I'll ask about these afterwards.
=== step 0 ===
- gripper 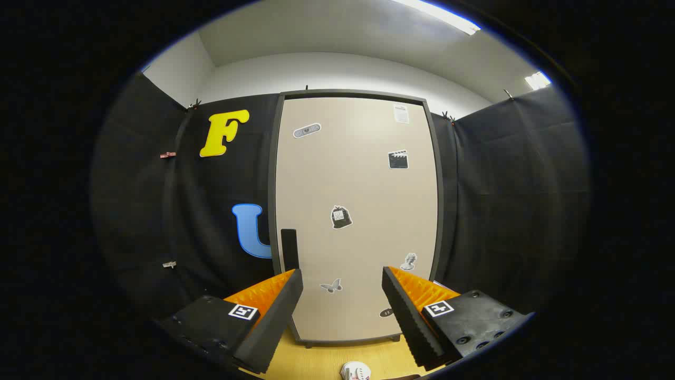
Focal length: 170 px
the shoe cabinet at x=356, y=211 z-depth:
32.6 cm
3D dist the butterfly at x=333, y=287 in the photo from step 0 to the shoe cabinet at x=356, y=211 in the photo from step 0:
19.3 cm
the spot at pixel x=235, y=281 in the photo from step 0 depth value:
66.0 cm
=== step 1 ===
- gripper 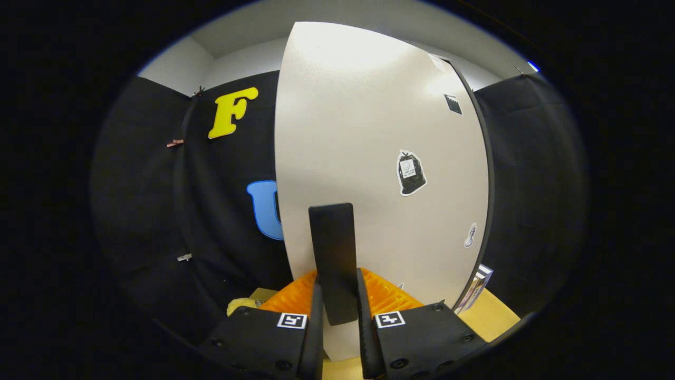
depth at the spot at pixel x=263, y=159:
64.8 cm
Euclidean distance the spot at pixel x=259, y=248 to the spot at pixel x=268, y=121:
63.7 cm
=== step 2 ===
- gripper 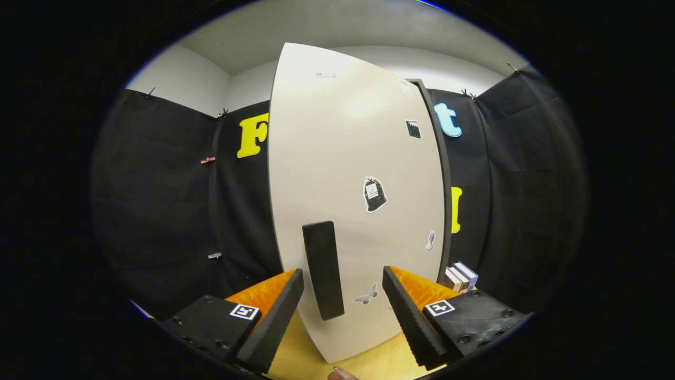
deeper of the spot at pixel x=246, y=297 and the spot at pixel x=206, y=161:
the spot at pixel x=206, y=161
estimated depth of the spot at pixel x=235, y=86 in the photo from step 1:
59.5 cm
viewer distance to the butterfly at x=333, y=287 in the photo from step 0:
31.9 cm
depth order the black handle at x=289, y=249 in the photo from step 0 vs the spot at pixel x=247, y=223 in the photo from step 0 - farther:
the spot at pixel x=247, y=223 in the photo from step 0
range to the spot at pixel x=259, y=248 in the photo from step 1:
66.6 cm
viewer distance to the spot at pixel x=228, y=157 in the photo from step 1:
63.0 cm
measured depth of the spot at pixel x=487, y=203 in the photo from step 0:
74.7 cm
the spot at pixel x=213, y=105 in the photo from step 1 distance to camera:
59.1 cm
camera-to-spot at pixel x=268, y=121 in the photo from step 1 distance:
63.5 cm
